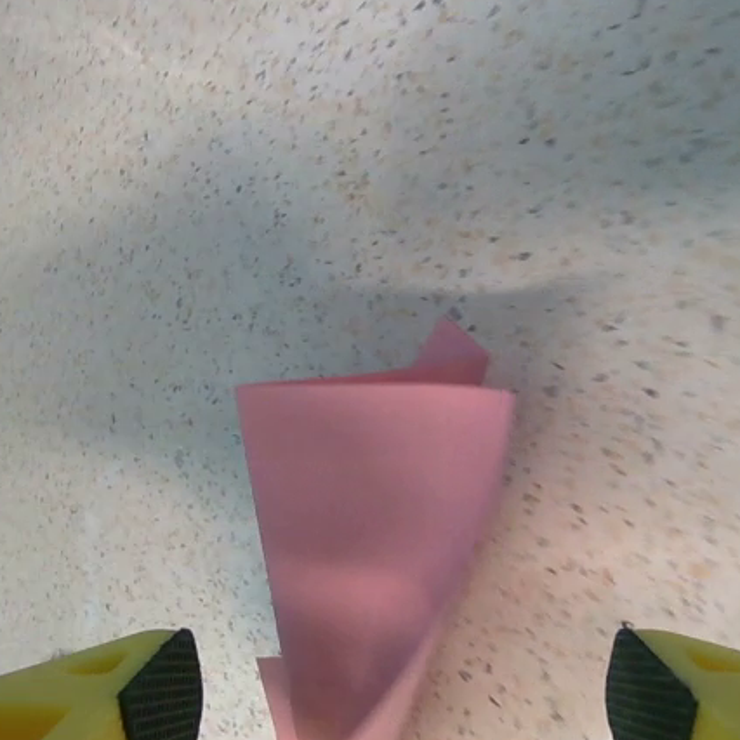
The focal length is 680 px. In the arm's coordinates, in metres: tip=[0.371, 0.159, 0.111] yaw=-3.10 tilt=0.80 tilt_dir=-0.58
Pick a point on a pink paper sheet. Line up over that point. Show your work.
Pink paper sheet: at (374, 469)
Going straight down, the gripper lands at: (663, 539)
Error right in the picture ≈ -0.075 m
Error up in the picture ≈ 0.015 m
Picture right, in the arm's axes = (cos(yaw), sin(yaw)) = (cos(-3.10), sin(-3.10)) = (-0.999, -0.042)
Picture up, in the arm's axes = (-sin(yaw), cos(yaw)) = (0.042, -0.999)
Move = error right × picture right + error up × picture up = -0.075 × (-0.999, -0.042) + 0.015 × (0.042, -0.999) = (0.076, -0.012) m
New position = tip + move = (0.371, 0.159) + (0.076, -0.012) = (0.447, 0.147) m
Distance to move = √(0.076² + (-0.012)²) = 0.077 m
Lined up before moving (within 0.02 m)? 0.077 ≥ 0.02, so no
